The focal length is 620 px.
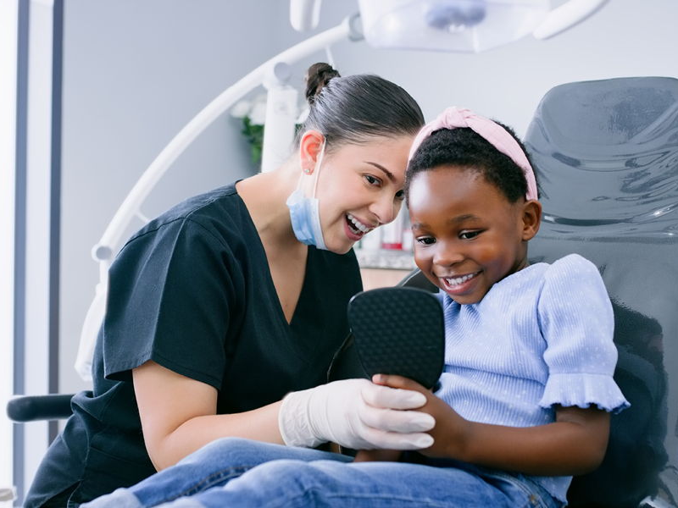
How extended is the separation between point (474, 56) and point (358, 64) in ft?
2.07

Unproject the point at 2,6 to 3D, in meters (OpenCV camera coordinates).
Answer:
(-1.22, -0.90, 2.22)

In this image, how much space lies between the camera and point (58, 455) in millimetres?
1044

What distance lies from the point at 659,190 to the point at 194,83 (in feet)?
7.74

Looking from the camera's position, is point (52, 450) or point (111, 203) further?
point (111, 203)

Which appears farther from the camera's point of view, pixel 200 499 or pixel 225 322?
pixel 225 322

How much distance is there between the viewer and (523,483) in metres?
0.70

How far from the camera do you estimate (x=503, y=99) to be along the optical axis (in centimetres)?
264

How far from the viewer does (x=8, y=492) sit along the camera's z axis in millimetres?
824

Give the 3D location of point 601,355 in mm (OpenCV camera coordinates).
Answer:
(294, 113, 694)

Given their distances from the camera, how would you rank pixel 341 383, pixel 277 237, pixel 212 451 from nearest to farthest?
1. pixel 212 451
2. pixel 341 383
3. pixel 277 237

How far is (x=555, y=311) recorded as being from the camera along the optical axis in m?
0.74

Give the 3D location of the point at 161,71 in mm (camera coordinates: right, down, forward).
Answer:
(-799, -822, 2758)

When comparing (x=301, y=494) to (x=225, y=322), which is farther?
(x=225, y=322)

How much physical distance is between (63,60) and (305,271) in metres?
1.64

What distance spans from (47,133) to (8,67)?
27 cm

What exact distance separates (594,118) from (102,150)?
1.97 meters

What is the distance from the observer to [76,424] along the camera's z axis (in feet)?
3.46

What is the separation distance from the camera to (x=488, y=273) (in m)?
0.84

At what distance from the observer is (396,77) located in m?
2.97

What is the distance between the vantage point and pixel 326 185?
1.08 m

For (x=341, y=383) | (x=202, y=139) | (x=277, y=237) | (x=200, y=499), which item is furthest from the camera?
(x=202, y=139)

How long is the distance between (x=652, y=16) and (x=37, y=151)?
232 centimetres
